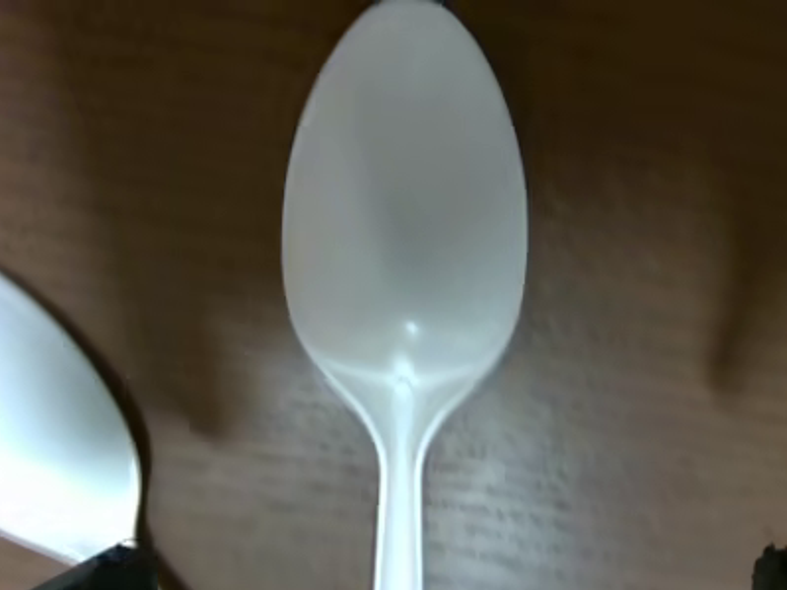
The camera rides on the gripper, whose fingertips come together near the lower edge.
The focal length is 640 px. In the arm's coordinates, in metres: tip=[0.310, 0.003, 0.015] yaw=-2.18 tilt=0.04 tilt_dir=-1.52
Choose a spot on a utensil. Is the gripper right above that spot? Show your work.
Utensil: at (10, 415)
Spot straight below the gripper: (437, 473)
Error right in the image ≈ -0.075 m
Error up in the image ≈ 0.015 m
Image right, in the arm's axes = (cos(yaw), sin(yaw)) = (cos(-2.18), sin(-2.18)) = (-0.572, -0.820)
Image up, in the arm's axes = (-sin(yaw), cos(yaw)) = (0.820, -0.572)
Move = error right × image right + error up × image up = -0.075 × (-0.572, -0.820) + 0.015 × (0.820, -0.572) = (0.055, 0.053) m
New position = tip + move = (0.310, 0.003) + (0.055, 0.053) = (0.365, 0.056) m
Length of the move = √(0.055² + 0.053²) = 0.076 m
Lined up (within 0.02 m)? 0.076 ≥ 0.02, so no
